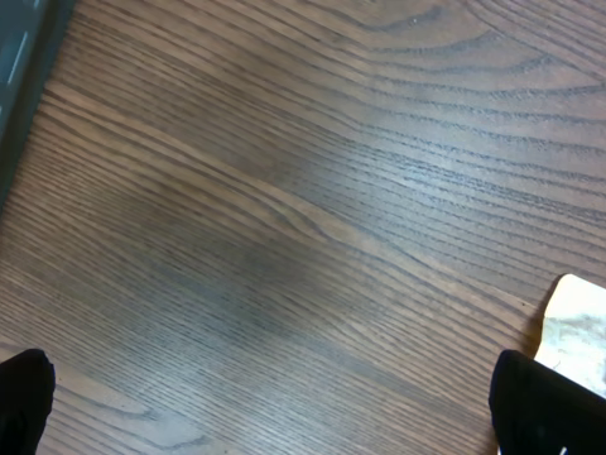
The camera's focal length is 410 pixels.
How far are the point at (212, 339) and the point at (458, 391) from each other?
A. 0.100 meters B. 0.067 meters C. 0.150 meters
C.
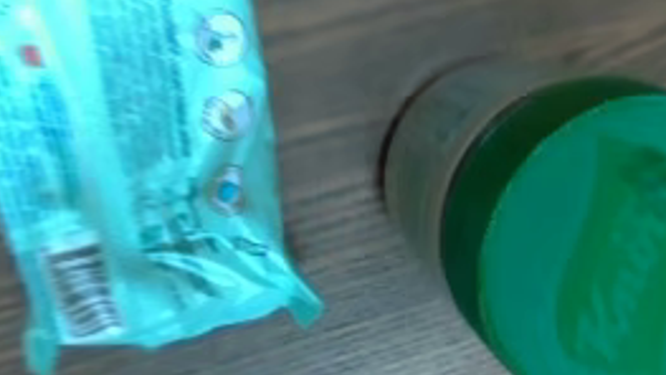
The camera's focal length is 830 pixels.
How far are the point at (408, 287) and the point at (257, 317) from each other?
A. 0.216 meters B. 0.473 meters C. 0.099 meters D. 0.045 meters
D.
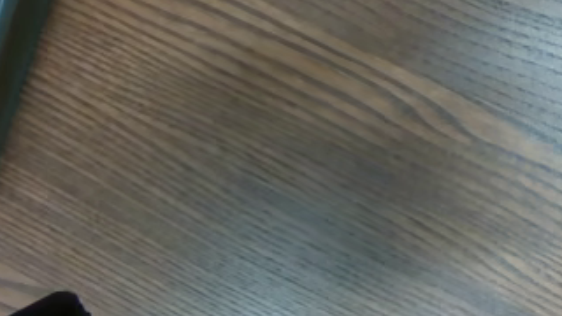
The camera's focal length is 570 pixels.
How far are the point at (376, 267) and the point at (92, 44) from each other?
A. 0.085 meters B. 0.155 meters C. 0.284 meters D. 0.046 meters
B.
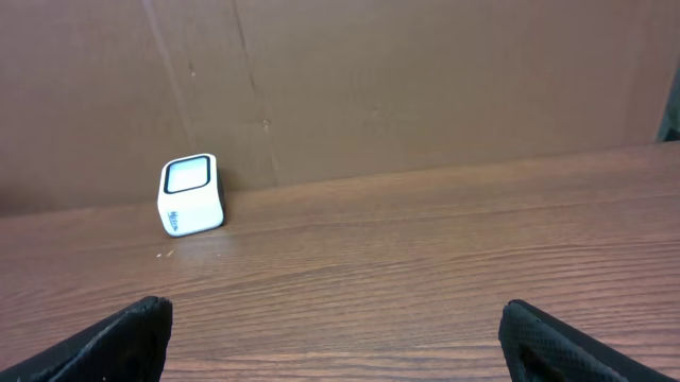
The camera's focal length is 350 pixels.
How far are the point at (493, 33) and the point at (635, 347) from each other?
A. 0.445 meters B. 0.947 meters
A.
